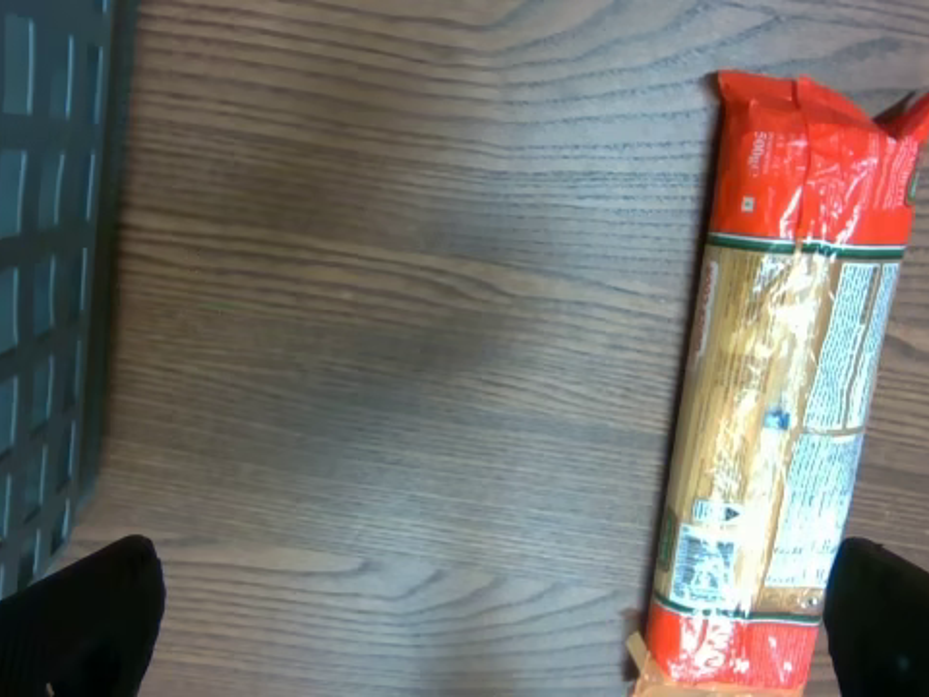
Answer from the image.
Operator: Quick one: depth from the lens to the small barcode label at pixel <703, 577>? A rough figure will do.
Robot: 30 cm
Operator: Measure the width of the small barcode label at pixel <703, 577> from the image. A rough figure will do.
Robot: 3 cm
